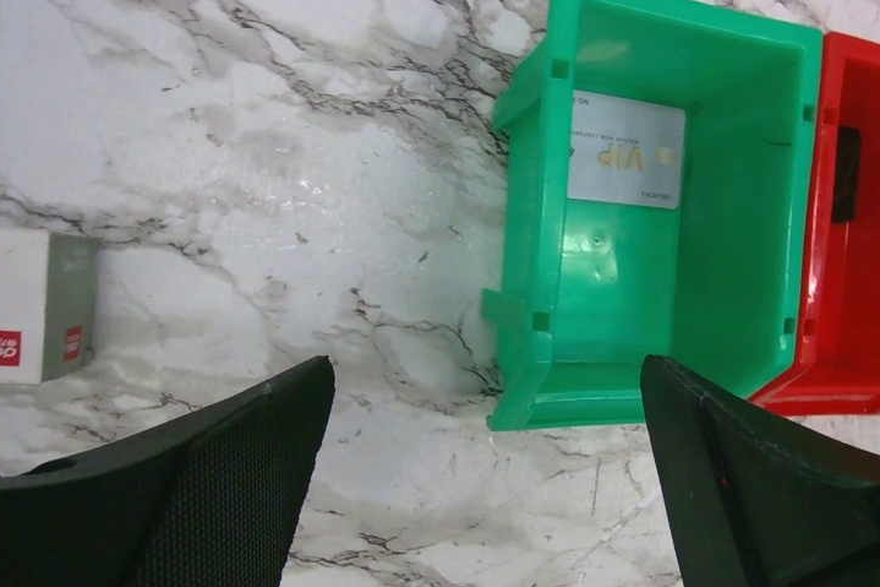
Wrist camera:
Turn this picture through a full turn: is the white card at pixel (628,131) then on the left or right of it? right
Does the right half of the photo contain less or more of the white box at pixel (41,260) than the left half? less
